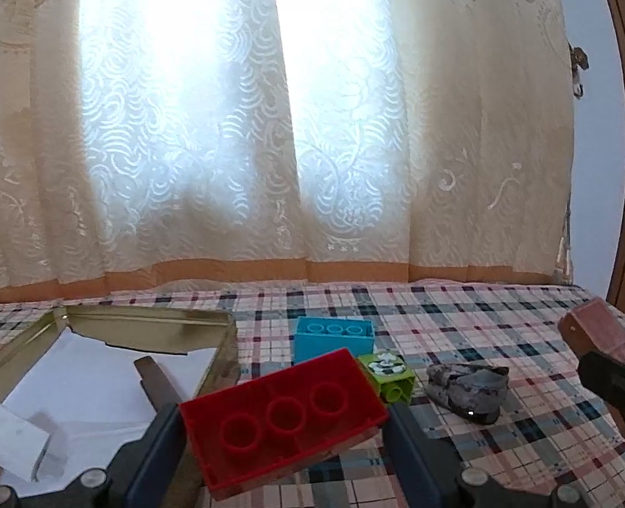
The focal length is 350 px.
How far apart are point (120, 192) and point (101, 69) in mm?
167

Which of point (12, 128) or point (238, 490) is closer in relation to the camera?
point (238, 490)

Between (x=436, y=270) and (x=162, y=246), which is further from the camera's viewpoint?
(x=436, y=270)

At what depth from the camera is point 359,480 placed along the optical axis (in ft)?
0.565

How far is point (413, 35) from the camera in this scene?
1.294ft

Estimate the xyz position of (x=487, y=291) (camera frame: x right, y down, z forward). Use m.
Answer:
(0.264, 0.045, 0.475)

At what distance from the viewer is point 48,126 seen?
333mm

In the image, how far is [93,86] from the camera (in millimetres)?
328

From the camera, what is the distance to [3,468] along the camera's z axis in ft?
0.418

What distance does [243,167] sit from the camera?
16.14 inches

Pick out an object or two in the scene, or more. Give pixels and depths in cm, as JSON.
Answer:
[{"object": "big red toy brick", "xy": [282, 424], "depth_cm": 10.1}, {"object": "blue brick", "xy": [332, 336], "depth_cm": 26.3}, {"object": "dark strip", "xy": [159, 385], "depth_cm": 20.7}, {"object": "green printed cube", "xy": [388, 376], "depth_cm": 22.9}, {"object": "small white box", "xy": [8, 435], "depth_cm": 12.7}, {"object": "open gold tin", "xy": [157, 321], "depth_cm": 28.3}]

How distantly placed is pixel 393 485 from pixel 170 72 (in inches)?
19.30

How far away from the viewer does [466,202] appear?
0.466m

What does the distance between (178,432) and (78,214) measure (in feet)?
1.360

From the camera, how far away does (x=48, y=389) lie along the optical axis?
0.699ft

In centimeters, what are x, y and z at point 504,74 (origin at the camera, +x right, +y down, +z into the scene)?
(27.7, -27.1, 40.1)

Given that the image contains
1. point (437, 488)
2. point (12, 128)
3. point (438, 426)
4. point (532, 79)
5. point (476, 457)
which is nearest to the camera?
point (437, 488)

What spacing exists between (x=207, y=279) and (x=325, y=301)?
166 mm
